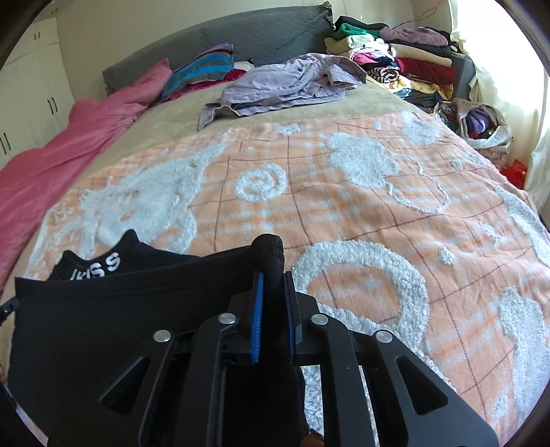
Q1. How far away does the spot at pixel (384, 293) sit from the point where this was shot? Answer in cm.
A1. 13.2 centimeters

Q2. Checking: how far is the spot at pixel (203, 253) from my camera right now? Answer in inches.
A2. 7.5 inches

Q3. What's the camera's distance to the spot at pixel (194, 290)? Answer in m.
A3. 0.138 meters

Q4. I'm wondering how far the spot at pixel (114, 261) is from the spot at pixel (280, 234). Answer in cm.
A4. 18.0 centimeters

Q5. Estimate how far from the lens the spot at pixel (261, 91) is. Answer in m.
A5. 0.498 meters

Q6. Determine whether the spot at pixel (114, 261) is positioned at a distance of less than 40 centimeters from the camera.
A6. yes

